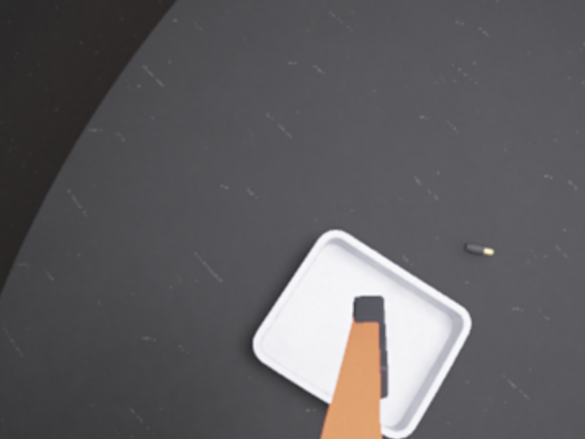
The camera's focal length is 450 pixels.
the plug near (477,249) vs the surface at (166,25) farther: The surface at (166,25)
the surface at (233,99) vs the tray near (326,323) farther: The surface at (233,99)
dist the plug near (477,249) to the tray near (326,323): 17.4 centimeters
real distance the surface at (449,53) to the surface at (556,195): 22.6 centimeters
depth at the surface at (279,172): 46.9 centimeters
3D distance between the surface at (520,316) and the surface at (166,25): 54.8 centimeters
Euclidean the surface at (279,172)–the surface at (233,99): 10.5 centimeters
